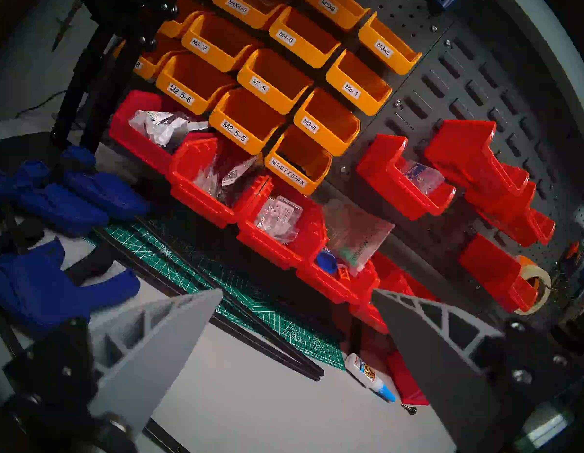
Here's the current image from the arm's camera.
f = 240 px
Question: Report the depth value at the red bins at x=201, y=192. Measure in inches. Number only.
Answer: 11.0

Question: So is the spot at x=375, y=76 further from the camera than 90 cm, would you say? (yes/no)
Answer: no

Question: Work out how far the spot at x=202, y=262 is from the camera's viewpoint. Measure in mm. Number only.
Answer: 361

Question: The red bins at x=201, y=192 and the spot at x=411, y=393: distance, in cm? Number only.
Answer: 48.7

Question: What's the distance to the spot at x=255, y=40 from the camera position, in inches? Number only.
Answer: 13.5

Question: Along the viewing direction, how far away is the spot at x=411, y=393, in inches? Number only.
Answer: 15.0

